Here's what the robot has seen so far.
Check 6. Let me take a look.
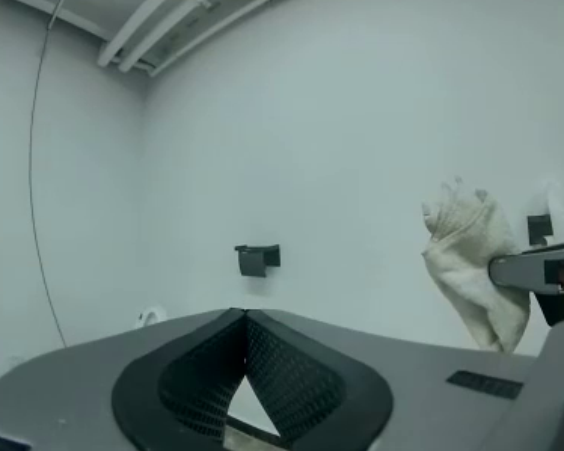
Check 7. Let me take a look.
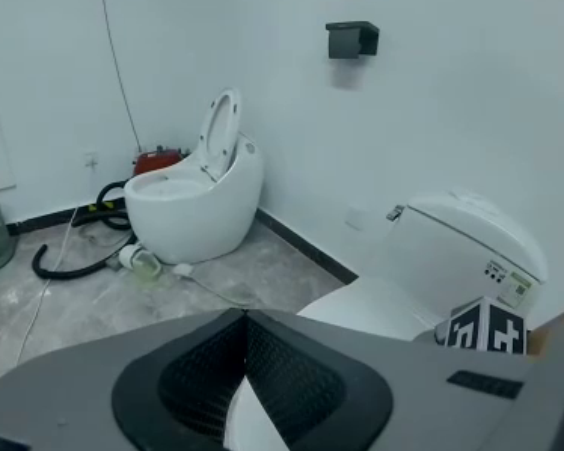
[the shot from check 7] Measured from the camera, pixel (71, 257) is 966 millimeters away.
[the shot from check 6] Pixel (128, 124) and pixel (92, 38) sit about 883 millimeters from each other.
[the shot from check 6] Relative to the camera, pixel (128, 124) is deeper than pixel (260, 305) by 374 millimeters.
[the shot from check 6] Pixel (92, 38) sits 1103 millimeters from the camera.
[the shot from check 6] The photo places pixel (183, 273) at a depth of 1358 millimeters.
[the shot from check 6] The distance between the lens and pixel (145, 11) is 881 millimeters.
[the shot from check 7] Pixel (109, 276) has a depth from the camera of 940 millimeters.
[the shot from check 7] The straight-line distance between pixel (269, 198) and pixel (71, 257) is 1257 millimeters.
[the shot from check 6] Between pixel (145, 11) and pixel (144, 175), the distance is 1218 millimeters.
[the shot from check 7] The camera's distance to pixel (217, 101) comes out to 1014 millimeters.
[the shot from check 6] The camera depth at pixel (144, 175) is 1575 millimeters.
